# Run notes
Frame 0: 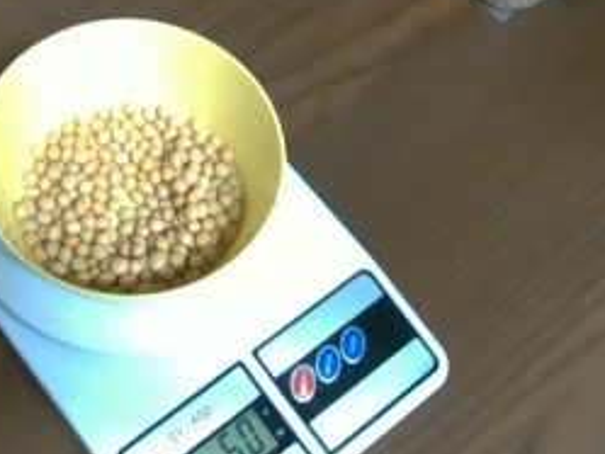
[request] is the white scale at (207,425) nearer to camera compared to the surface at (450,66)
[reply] Yep
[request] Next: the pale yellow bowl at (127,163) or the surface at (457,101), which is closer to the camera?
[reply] The pale yellow bowl at (127,163) is the nearer one.
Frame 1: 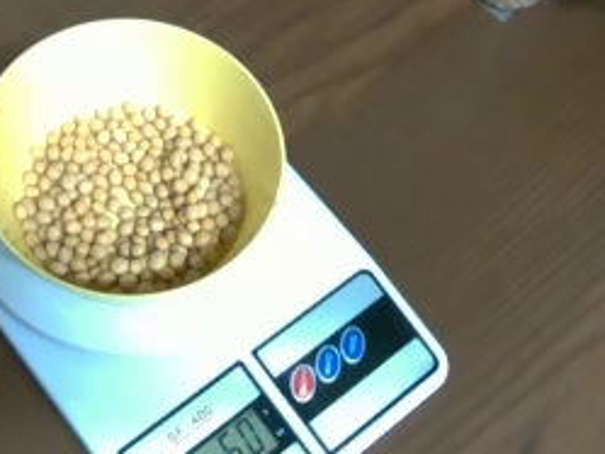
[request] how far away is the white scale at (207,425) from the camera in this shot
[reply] The depth is 32.4cm.
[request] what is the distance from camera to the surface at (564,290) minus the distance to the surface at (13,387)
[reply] Looks like 8.2cm.
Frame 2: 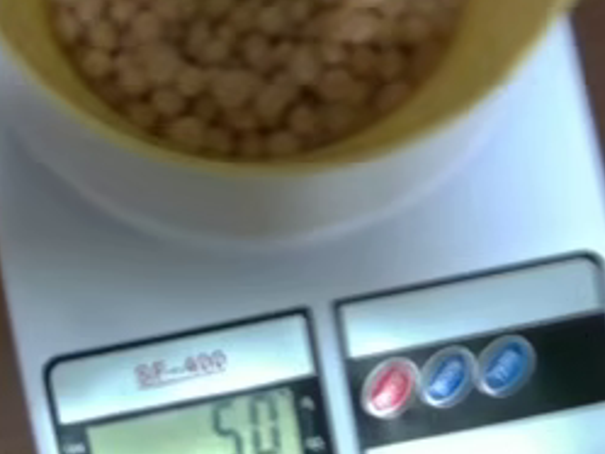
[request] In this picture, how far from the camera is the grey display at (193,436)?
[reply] That's 19.2cm.
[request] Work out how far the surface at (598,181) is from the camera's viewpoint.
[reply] Around 21.3cm.
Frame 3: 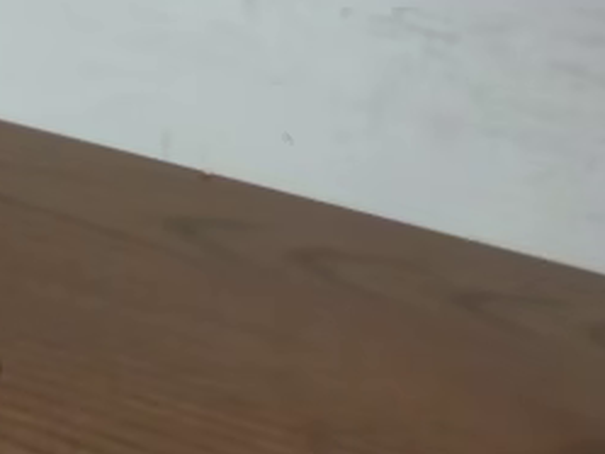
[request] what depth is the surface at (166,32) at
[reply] About 56.8cm from the camera.
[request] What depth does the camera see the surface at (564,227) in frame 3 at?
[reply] I'd estimate 64.4cm.
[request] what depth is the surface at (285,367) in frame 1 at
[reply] It's about 34.3cm away.
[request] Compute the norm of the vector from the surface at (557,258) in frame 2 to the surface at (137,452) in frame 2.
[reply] About 11.5cm apart.
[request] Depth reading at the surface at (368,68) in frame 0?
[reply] About 44.2cm.
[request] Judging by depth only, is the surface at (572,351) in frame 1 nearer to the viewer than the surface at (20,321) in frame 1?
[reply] Nope
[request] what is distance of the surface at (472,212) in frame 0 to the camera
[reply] Somewhere near 41.9cm.
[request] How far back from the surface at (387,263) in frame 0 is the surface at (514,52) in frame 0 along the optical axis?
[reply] 7.2cm more distance.
